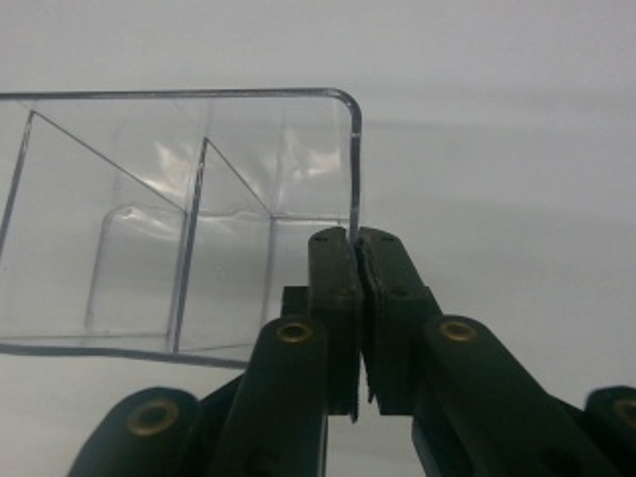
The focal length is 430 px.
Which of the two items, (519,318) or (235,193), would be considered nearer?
(519,318)

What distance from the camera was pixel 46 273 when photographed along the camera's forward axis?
0.668ft

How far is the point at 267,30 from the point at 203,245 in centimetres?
11.3

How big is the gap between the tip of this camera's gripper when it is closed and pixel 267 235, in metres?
0.086

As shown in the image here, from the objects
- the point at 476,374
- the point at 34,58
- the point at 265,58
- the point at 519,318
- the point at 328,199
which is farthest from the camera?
the point at 34,58

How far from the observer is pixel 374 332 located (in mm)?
79

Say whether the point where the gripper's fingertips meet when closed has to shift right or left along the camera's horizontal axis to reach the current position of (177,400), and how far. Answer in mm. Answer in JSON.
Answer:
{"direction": "left", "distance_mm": 27}

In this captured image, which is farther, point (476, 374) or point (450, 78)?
point (450, 78)

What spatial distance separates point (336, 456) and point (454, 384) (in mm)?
126

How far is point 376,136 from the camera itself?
19.5 cm

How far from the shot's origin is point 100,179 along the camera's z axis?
21.0 cm

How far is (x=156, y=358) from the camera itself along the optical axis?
188 millimetres

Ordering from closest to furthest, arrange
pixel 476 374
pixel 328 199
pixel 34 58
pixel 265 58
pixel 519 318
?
pixel 476 374
pixel 519 318
pixel 328 199
pixel 265 58
pixel 34 58

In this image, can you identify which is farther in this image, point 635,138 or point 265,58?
point 265,58

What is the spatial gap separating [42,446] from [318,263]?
0.175 m

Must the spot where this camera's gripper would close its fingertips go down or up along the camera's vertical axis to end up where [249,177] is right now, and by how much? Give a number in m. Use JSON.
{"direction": "up", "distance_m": 0.034}

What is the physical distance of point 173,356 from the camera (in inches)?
7.35

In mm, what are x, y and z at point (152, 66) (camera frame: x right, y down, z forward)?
(-86, -89, 221)

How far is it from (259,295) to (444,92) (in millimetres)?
123

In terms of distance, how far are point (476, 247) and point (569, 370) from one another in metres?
0.057

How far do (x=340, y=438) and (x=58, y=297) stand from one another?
144mm

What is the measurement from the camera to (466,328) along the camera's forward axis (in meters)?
0.072

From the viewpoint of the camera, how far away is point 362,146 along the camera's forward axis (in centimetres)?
19.4

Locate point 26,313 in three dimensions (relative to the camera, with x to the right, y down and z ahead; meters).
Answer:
(-0.137, 0.035, 0.201)

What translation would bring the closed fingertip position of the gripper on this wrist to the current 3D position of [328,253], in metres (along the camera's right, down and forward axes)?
(-0.005, -0.003, -0.018)

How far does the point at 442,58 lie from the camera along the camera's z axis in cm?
19.9

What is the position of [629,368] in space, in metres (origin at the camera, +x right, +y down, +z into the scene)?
(0.116, 0.049, 0.162)
